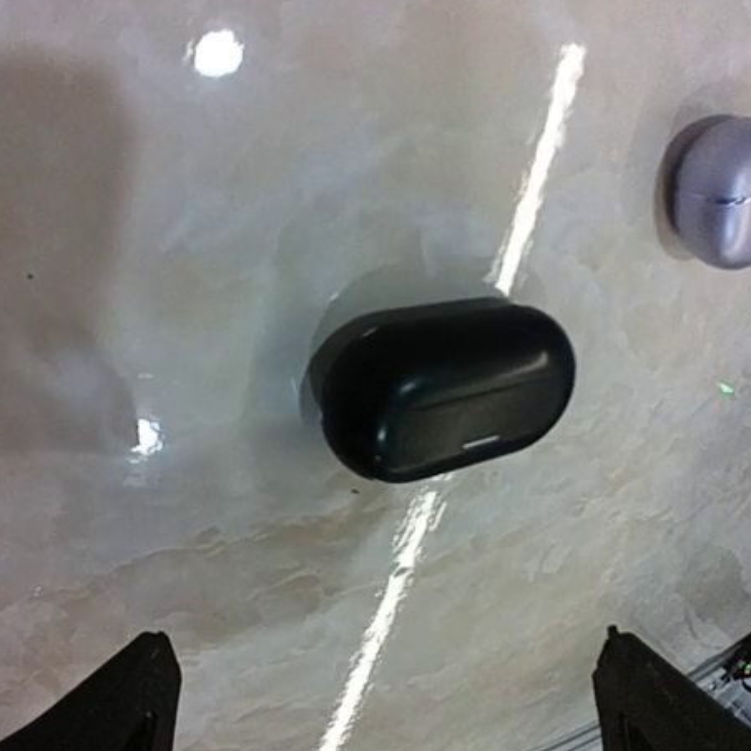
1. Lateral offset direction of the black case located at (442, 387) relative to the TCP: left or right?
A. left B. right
B
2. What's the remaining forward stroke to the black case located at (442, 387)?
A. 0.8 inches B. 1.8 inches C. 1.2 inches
B
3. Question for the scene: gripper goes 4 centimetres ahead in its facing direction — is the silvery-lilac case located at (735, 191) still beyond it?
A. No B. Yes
B
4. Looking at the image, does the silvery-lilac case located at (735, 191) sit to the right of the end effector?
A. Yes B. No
A
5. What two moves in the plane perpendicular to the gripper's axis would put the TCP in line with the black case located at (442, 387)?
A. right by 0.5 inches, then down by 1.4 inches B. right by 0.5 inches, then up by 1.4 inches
B
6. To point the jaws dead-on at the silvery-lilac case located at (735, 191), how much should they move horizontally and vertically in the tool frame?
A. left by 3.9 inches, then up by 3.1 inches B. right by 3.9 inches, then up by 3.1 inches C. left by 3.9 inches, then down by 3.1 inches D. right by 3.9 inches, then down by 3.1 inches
B
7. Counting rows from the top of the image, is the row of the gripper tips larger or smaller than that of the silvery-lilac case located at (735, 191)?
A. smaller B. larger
B
